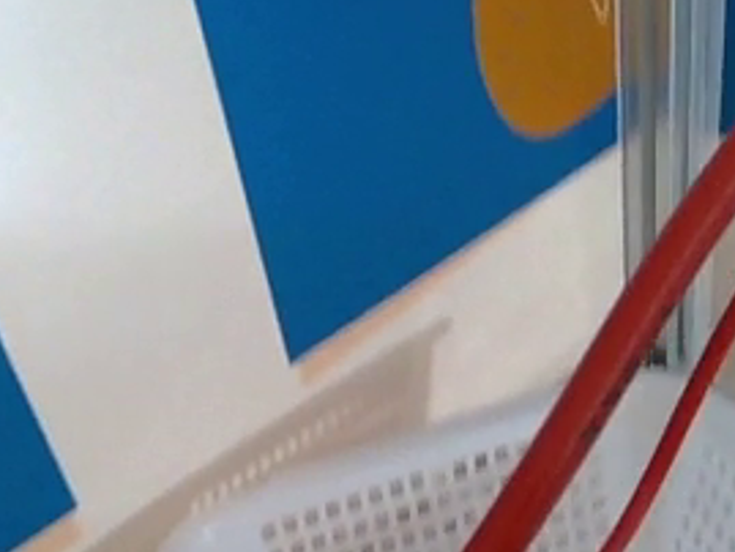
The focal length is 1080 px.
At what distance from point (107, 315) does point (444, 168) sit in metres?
0.197

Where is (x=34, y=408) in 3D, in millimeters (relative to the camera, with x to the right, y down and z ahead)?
(-136, 54, 428)

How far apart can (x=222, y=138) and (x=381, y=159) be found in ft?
0.310

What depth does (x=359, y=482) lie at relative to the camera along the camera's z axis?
1.597ft

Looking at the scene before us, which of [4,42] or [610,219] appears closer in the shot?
[4,42]

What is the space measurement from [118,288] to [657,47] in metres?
0.334

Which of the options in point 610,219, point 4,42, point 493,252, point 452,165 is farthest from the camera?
point 610,219

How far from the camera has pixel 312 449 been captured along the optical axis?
55.1 cm

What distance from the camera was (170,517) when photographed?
0.498m

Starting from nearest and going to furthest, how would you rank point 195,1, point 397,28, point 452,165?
1. point 195,1
2. point 397,28
3. point 452,165

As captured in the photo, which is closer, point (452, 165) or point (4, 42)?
point (4, 42)

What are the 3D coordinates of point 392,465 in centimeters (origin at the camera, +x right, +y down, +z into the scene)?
(1.1, 8.7, 48.9)

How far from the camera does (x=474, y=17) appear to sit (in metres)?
0.534

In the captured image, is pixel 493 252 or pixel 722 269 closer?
pixel 493 252

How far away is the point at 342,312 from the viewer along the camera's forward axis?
1.759ft

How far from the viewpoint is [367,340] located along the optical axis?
21.87 inches

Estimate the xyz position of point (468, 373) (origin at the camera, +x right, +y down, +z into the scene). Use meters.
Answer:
(0.057, 0.057, 0.621)

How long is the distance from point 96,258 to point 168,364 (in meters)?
0.065

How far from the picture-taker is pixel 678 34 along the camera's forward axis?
60.6cm

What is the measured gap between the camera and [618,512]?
0.522 m

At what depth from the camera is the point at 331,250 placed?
0.517 meters

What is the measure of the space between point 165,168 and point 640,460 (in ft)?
0.847

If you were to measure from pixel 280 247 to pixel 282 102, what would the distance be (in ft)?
0.213
